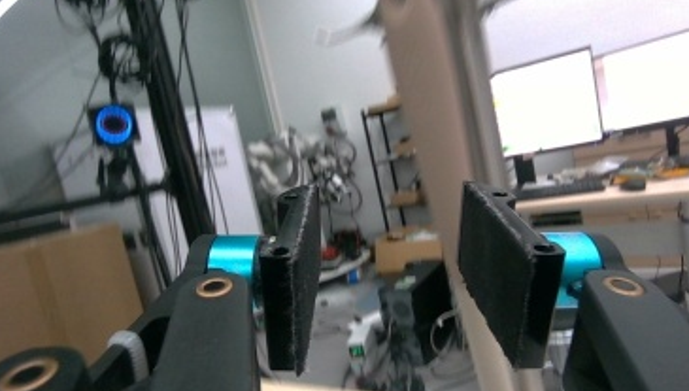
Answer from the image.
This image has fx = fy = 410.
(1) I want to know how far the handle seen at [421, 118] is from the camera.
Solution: Seen from the camera, the handle seen at [421, 118] lies at a depth of 20 cm.
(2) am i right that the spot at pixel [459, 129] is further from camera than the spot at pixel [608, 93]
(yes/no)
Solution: No.
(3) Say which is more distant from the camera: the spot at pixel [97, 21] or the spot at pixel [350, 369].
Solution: Measured from the camera, the farther of the spot at pixel [97, 21] and the spot at pixel [350, 369] is the spot at pixel [350, 369].
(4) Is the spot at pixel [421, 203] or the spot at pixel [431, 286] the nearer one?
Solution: Between the spot at pixel [421, 203] and the spot at pixel [431, 286], the one more in the foreground is the spot at pixel [431, 286].
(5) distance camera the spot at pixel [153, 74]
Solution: From the lens, the spot at pixel [153, 74] is about 140 cm away.
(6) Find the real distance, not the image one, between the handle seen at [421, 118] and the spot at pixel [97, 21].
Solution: The spot at pixel [97, 21] lies at a distance from the handle seen at [421, 118] of about 151 cm.
